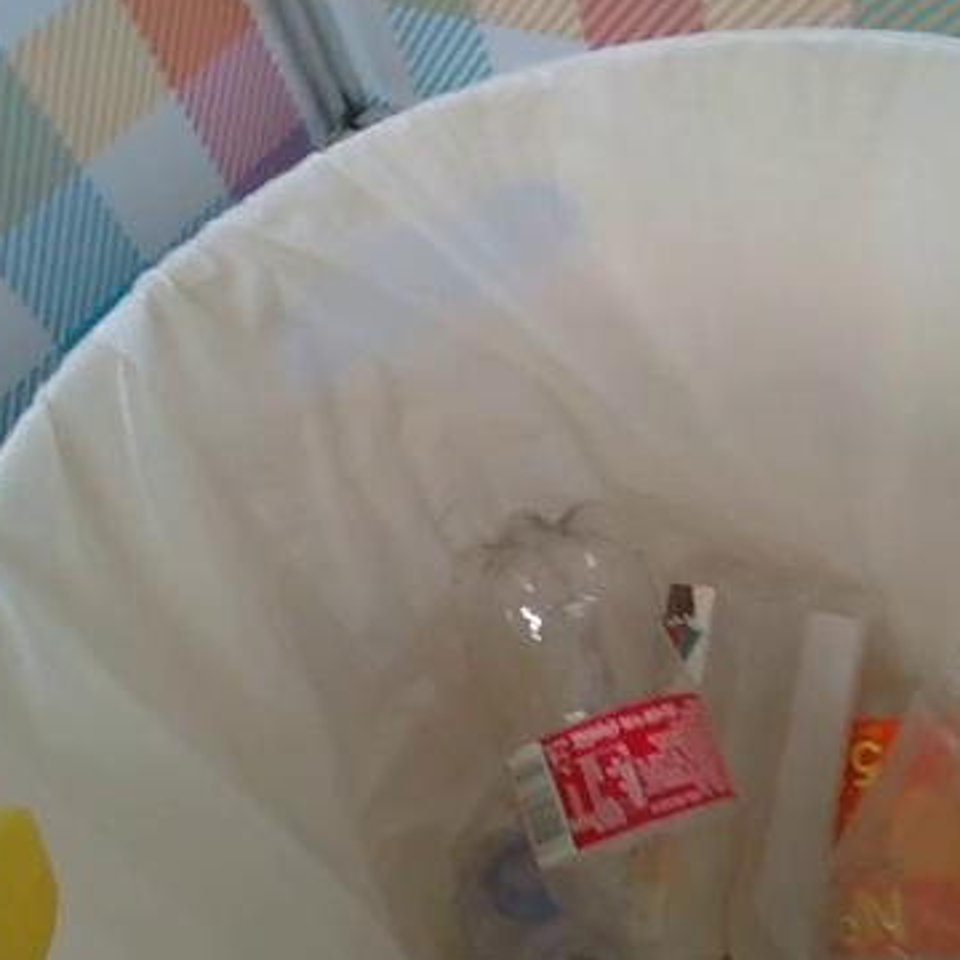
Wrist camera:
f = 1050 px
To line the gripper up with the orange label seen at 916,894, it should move 11.6 centimeters to the right and 20.3 centimeters down.
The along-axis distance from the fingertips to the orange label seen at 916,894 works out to 17.3 centimeters.
